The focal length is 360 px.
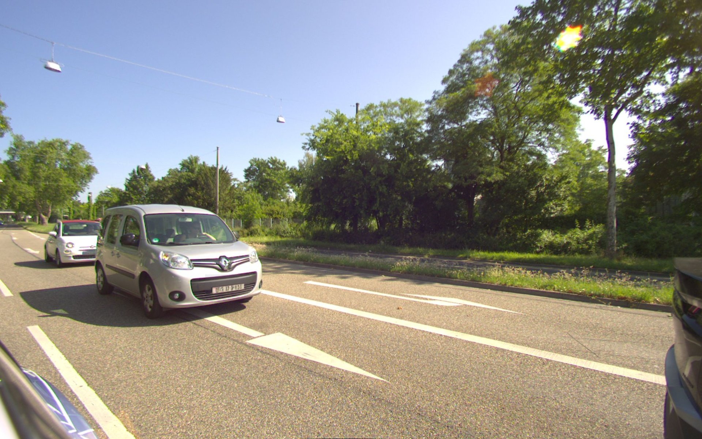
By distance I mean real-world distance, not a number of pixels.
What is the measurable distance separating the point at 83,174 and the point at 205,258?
8992 centimetres

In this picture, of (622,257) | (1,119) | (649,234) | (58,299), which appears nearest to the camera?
(58,299)

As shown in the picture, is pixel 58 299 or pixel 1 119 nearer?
pixel 58 299

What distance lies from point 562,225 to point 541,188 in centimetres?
444

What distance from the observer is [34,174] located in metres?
72.8

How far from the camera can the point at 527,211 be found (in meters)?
18.7

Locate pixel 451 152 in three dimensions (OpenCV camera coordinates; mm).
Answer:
(6510, -3947, 22476)

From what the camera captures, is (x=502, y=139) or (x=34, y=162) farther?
(x=34, y=162)

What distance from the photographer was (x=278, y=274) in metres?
10.3

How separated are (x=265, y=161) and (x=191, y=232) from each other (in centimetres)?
5680

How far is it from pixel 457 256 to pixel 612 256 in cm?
618

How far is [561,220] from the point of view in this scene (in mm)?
22066

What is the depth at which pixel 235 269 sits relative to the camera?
18.4 feet

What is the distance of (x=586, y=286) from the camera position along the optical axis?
283 inches

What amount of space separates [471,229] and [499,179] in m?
5.91

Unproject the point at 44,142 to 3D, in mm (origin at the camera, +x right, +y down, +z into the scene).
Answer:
(-61806, -15001, 74771)

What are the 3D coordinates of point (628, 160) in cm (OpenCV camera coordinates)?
(2067, -411, 2663)

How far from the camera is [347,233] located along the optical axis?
1054 inches

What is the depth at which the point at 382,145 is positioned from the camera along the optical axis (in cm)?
2090

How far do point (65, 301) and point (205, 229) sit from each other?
8.92ft

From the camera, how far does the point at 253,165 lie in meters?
62.7

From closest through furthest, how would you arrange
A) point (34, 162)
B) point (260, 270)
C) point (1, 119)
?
point (260, 270) < point (1, 119) < point (34, 162)
